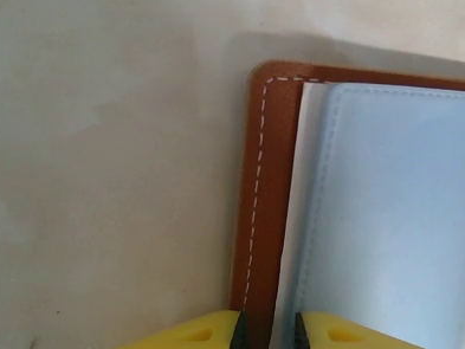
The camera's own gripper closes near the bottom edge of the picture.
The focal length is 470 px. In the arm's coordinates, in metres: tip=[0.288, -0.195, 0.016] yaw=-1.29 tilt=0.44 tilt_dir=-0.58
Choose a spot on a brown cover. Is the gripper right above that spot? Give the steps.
Brown cover: at (262, 183)
Going straight down, the gripper lands at: (271, 332)
Gap right in the picture ≈ -0.002 m
Gap up in the picture ≈ 0.031 m
Picture right, in the arm's axes = (cos(yaw), sin(yaw)) = (cos(-1.29), sin(-1.29)) = (0.277, -0.961)
Picture up, in the arm's axes = (-sin(yaw), cos(yaw)) = (0.961, 0.277)
Move = gap right * picture right + gap up * picture up = -0.002 * (0.277, -0.961) + 0.031 * (0.961, 0.277) = (0.029, 0.011) m
New position = tip + move = (0.288, -0.195) + (0.029, 0.011) = (0.317, -0.184) m
Length of the move = sqrt(0.029^2 + 0.011^2) = 0.031 m
Lined up (within 0.02 m)? 0.031 >= 0.02, so no
